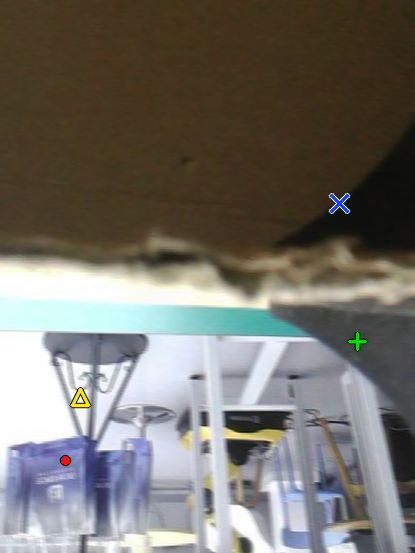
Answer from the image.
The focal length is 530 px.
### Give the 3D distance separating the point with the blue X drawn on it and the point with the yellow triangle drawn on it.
It's about 300 cm.

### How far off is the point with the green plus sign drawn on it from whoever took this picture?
Close to 8 cm.

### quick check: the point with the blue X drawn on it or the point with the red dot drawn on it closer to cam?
The point with the blue X drawn on it is in front.

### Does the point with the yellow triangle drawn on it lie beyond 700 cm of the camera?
no

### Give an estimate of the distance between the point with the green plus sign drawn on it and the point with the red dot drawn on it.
221 cm or so.

